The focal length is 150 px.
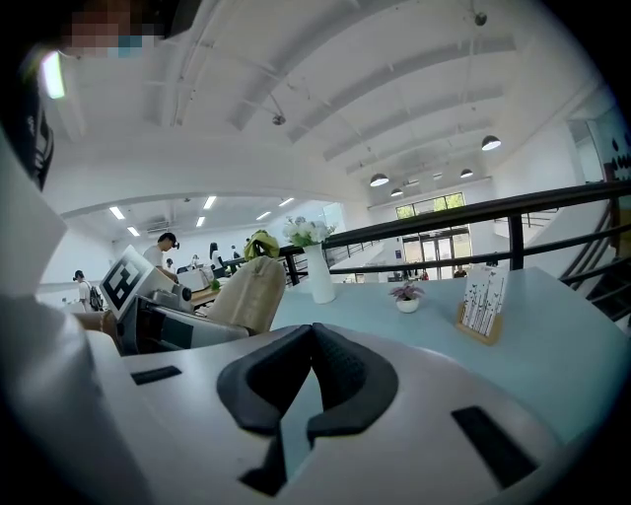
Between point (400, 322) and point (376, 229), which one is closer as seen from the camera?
point (400, 322)

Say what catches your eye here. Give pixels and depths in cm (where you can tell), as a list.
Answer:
- small potted plant [406, 295]: 35.2 cm
- card stand [482, 308]

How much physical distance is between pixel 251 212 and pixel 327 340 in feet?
18.220

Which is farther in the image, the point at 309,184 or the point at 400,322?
the point at 309,184

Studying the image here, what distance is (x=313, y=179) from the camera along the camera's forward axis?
3938mm

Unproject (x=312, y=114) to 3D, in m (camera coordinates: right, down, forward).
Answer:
(-0.063, -2.913, 2.583)

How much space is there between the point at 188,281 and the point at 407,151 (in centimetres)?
607.6

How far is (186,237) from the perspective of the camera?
12.305ft

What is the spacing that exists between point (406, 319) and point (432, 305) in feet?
0.326

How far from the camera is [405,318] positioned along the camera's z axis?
1.136 feet

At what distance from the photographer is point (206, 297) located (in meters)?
1.279

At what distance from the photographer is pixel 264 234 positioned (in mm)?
1191

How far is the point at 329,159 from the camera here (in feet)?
14.063

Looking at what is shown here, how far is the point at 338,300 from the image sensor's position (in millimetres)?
574

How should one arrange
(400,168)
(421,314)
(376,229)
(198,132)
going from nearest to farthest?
(421,314), (376,229), (198,132), (400,168)

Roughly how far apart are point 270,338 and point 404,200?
6.857m

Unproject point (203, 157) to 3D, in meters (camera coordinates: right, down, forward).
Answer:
(-1.836, -1.521, 1.889)

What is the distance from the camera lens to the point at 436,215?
0.528m
